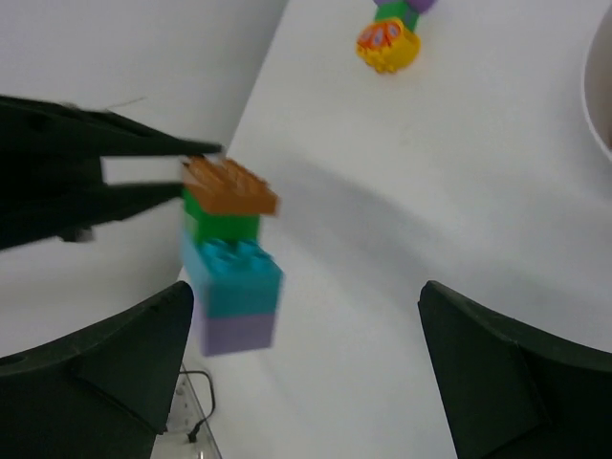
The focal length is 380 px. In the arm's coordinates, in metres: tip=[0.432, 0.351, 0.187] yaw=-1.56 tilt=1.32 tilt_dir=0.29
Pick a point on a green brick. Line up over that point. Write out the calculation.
Green brick: pixel (205, 227)
Spot straight below the gripper: (503, 324)
Gap right in the image: about -0.037 m
Gap up in the image: about 0.031 m
Image right, in the arm's axes = (cos(yaw), sin(yaw)) = (cos(-1.56), sin(-1.56)) = (0.011, -1.000)
Image up, in the arm's axes = (-sin(yaw), cos(yaw)) = (1.000, 0.011)
Move = gap right * image right + gap up * image up = -0.037 * (0.011, -1.000) + 0.031 * (1.000, 0.011) = (0.031, 0.037) m
Target = tip + move = (0.432, 0.351) + (0.031, 0.037) = (0.463, 0.388) m
Length of the move = sqrt(0.031^2 + 0.037^2) = 0.048 m
Lined up already (within 0.02 m)? 0.048 >= 0.02, so no
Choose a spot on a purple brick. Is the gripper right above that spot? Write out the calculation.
Purple brick: pixel (241, 334)
Spot straight below the gripper: (503, 324)
Gap right in the image: about -0.036 m
Gap up in the image: about -0.014 m
Image right, in the arm's axes = (cos(yaw), sin(yaw)) = (cos(-1.56), sin(-1.56)) = (0.011, -1.000)
Image up, in the arm's axes = (-sin(yaw), cos(yaw)) = (1.000, 0.011)
Move = gap right * image right + gap up * image up = -0.036 * (0.011, -1.000) + (-0.014) * (1.000, 0.011) = (-0.014, 0.036) m
Target = tip + move = (0.432, 0.351) + (-0.014, 0.036) = (0.418, 0.387) m
Length of the move = sqrt((-0.014)^2 + 0.036^2) = 0.039 m
Lined up (within 0.02 m)? 0.039 >= 0.02, so no
